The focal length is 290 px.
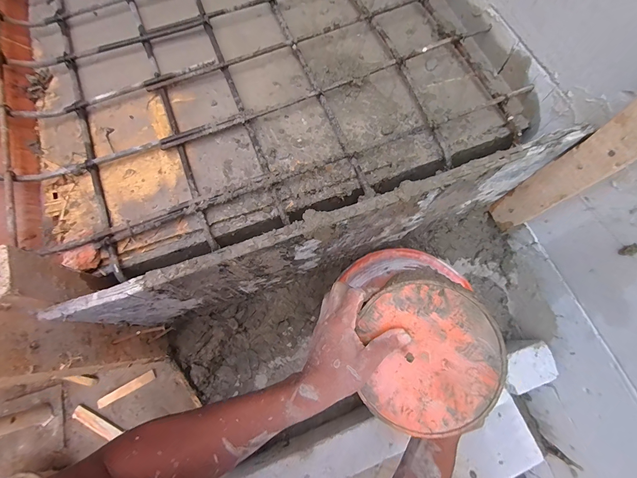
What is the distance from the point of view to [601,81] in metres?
0.398

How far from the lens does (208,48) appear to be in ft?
1.984

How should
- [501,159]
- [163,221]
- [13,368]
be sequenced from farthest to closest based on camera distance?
[163,221] → [501,159] → [13,368]

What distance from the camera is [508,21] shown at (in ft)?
1.631

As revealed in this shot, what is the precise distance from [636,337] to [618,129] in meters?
0.340

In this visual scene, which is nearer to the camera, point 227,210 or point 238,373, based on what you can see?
point 227,210

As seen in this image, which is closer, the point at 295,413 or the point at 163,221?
the point at 295,413

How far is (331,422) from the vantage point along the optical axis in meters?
0.695

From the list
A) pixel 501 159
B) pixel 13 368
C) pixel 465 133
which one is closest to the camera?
pixel 13 368

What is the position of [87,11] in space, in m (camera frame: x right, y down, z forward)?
(-0.464, -0.457, 0.589)

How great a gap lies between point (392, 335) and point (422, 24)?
1.952 feet

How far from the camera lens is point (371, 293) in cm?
38.2

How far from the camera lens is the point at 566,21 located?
16.28 inches

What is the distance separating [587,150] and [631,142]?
0.049 meters

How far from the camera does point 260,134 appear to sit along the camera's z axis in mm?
503

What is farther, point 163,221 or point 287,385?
point 163,221

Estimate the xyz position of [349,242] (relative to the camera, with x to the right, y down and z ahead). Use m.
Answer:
(0.049, 0.006, 0.465)

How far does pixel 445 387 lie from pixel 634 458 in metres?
0.531

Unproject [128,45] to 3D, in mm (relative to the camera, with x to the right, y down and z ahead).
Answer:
(-370, -378, 573)

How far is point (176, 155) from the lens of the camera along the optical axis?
1.587 feet

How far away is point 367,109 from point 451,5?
32.1cm

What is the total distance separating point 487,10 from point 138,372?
1.688 meters

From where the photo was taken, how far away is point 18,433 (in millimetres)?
1231
